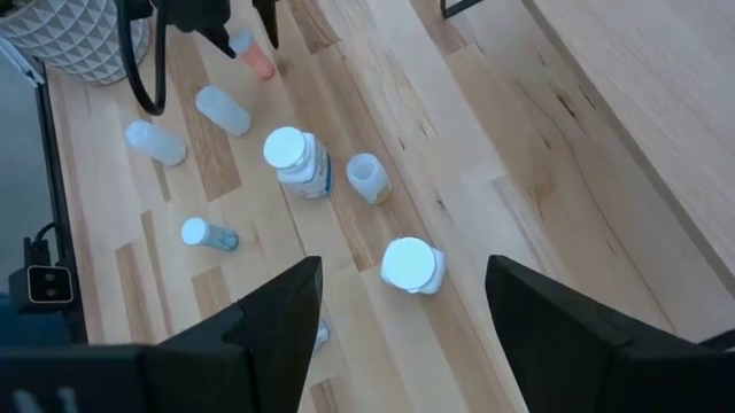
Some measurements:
(1) If you convert top-origin pixel y to y-up coordinates using y' = height - y, which has the larger y', the slim translucent orange bottle @ (248, 51) or the cap @ (409, 263)? Return JSON.
Solution: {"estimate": "the slim translucent orange bottle"}
(2) If the image were mistakenly rotated 180 degrees, which side of centre would the slim translucent orange bottle @ (248, 51) land on, right or left? Return JSON.
Solution: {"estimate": "right"}
(3) Compared with panning right, does panning the camera left carry less or more chance of the slim translucent orange bottle @ (248, 51) blocking the middle of the view? Return JSON.
Solution: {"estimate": "more"}
(4) Cropping slivers off the image's upper edge, which object is lost sooner, the cap @ (409, 263) or the slim translucent orange bottle @ (248, 51)? Return JSON.
Solution: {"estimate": "the slim translucent orange bottle"}
